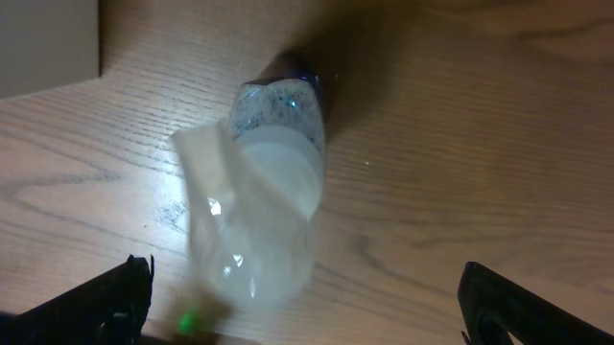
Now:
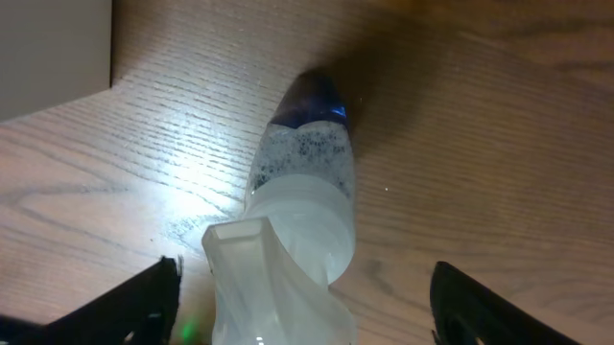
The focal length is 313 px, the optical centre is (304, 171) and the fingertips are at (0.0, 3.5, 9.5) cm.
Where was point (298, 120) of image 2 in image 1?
[269, 80]
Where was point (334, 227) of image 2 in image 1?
[303, 169]
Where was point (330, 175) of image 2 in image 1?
[300, 128]
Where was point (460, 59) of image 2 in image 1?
[425, 34]
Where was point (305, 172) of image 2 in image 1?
[276, 125]
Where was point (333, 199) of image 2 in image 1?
[302, 147]
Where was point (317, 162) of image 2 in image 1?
[287, 117]
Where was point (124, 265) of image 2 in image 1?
[119, 254]
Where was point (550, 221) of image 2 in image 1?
[525, 189]
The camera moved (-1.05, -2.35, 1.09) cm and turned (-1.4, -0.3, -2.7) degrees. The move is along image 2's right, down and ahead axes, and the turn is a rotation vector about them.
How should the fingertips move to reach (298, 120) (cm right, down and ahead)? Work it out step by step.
Match in image 1: (269, 80)
Lens distortion: small
Without the rotation = (269, 80) rotated by (1.4, 0.3, 2.7) degrees = (275, 70)
Parallax in y = 70 - 120 = -50 px
Pixels from centre = 70 - 171 = -101 px
Depth = (focal length × move down - pixels from centre × move ahead) / parallax = (313 × (-2.35) - (-101) × 1.09) / (-50) = (-735.55 - (-110.09)) / (-50) = -625.46 / (-50) = 12.5 cm
Right of the camera = (x - centre x) × depth / focal length = (298 - 304) × 12.5 / 313 = -0.2 cm
Down from the camera = (y - centre y) × depth / focal length = (120 - 171) × 12.5 / 313 = -2.0 cm
From the fingertips = (right, down, depth) - fingertips = (-0.2, -2.0, 12.5) - (0.0, 3.5, 9.5) = (-0.2, -5.5, 3.0) cm
Is that point where the fingertips would close? no
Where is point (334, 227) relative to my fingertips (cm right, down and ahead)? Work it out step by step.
Match in image 1: (303, 169)
Lens distortion: small
Without the rotation = (303, 169) rotated by (1.4, 0.3, 2.7) degrees = (305, 161)
Parallax in y = 161 - 227 = -66 px
Pixels from centre = 161 - 171 = -10 px
Depth = (focal length × move down - pixels from centre × move ahead) / parallax = (313 × (-2.35) - (-10) × 1.09) / (-66) = (-735.55 - (-10.9)) / (-66) = -724.65 / (-66) = 11.0 cm
Right of the camera = (x - centre x) × depth / focal length = (334 - 304) × 11.0 / 313 = 1.1 cm
Down from the camera = (y - centre y) × depth / focal length = (227 - 171) × 11.0 / 313 = 2.0 cm
From the fingertips = (right, down, depth) - fingertips = (1.1, 2.0, 11.0) - (0.0, 3.5, 9.5) = (1.1, -1.5, 1.5) cm
Is that point where the fingertips would close? no
